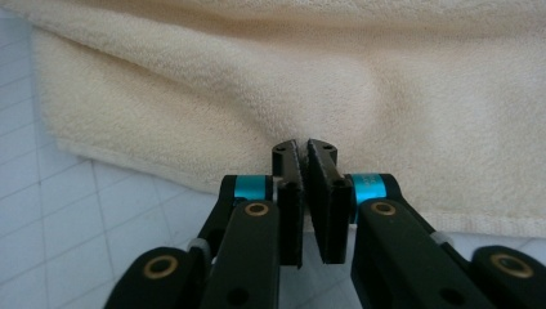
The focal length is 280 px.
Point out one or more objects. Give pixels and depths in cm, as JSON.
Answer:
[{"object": "towel", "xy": [258, 83], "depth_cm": 10.8}]

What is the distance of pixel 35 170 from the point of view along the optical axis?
0.426 feet

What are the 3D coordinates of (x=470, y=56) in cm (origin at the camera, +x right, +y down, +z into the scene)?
(8.9, -4.4, 12.5)

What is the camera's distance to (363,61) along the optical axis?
0.416 ft

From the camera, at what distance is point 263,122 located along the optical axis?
0.346 feet

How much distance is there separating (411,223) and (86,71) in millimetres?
154

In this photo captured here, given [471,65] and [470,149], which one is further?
[471,65]

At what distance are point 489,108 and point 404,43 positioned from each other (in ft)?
0.165

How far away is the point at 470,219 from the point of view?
8.5cm

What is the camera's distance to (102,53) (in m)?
0.143

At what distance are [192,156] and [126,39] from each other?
0.218 ft

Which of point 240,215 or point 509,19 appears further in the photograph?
point 509,19

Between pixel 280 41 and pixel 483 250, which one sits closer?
pixel 483 250

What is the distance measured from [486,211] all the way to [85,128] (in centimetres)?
14.8

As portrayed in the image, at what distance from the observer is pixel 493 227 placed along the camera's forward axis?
83mm

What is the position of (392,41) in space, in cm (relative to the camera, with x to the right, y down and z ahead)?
(5.7, -5.4, 13.4)

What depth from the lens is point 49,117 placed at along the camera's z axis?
0.417 ft

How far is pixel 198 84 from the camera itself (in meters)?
0.116
